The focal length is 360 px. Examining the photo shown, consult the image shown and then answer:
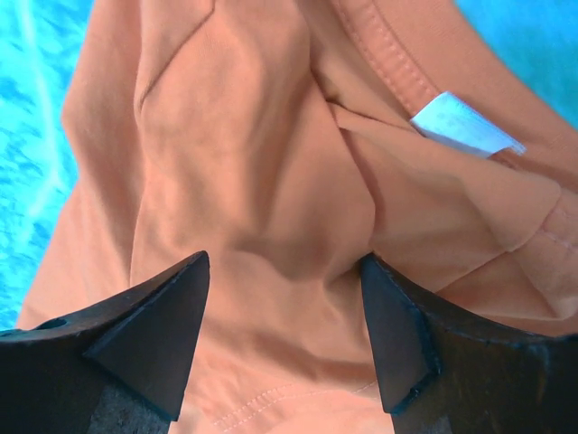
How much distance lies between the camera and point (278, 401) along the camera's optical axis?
0.604 ft

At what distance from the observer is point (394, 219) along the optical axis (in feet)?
0.431

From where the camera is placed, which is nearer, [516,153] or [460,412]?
[460,412]

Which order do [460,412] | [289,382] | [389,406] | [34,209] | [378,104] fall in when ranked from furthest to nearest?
[34,209]
[289,382]
[378,104]
[389,406]
[460,412]

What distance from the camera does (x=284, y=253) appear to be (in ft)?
0.483

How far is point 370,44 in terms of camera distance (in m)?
0.119

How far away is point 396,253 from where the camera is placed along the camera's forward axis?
5.39 inches

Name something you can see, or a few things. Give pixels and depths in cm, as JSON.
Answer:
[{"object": "orange t-shirt", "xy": [254, 181], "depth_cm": 13.9}]

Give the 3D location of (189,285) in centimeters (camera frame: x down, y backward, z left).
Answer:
(2.4, -12.1, 3.6)

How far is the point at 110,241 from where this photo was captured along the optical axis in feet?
0.579

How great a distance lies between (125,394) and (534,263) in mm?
130

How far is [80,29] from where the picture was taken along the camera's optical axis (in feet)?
0.492

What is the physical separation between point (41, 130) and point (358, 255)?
171 mm

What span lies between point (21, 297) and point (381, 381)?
0.259 metres

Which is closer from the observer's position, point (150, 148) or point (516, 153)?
point (516, 153)

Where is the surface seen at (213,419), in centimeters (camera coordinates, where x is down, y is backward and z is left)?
(12.1, -20.8, 4.9)

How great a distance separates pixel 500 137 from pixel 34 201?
0.235m

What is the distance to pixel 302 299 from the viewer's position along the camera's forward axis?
0.496ft
